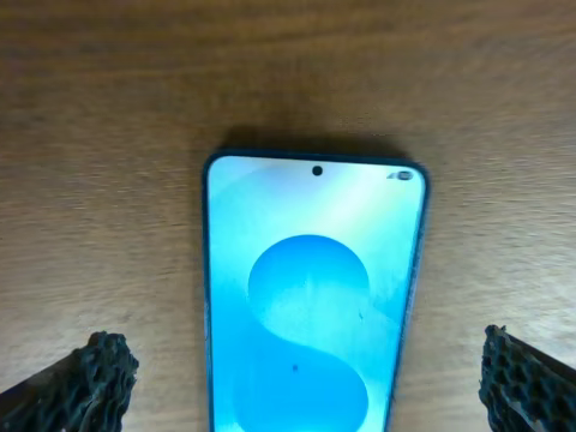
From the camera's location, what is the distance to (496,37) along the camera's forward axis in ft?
0.388

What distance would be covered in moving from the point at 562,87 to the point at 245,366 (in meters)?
0.148

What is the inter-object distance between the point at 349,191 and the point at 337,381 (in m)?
0.076

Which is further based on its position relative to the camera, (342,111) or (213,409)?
(213,409)

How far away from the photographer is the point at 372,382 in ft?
0.492

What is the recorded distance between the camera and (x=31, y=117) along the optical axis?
13.2 centimetres

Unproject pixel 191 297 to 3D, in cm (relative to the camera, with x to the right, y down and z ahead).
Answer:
(-3.7, 3.1, 15.1)

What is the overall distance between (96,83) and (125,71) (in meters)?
0.010

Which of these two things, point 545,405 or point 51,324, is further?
point 51,324

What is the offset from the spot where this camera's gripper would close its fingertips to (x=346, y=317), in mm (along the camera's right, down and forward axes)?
(17, 3, 46)

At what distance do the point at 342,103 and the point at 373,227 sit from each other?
0.138ft

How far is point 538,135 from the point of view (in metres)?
0.127

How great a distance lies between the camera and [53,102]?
0.427 feet

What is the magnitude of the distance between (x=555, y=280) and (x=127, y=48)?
0.173 meters

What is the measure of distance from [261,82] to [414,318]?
0.105 metres

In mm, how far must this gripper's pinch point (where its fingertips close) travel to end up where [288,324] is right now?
48

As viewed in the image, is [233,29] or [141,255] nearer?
[233,29]

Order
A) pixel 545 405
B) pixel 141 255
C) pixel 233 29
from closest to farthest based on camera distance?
1. pixel 545 405
2. pixel 233 29
3. pixel 141 255

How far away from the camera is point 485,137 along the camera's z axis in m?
0.128

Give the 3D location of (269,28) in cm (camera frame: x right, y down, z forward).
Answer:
(-0.6, -5.8, 12.0)

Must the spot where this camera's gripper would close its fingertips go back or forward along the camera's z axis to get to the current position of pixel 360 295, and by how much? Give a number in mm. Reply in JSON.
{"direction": "forward", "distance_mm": 43}

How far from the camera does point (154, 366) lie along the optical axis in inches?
6.39

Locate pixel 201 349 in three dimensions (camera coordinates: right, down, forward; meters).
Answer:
(-0.035, 0.054, 0.159)

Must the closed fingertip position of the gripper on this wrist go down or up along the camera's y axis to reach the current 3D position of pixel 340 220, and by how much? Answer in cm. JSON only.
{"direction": "up", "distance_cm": 3.2}

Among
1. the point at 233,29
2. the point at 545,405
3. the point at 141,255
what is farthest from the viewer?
the point at 141,255

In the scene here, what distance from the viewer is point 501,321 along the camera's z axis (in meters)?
0.151

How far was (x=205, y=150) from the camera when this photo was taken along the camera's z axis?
0.133m
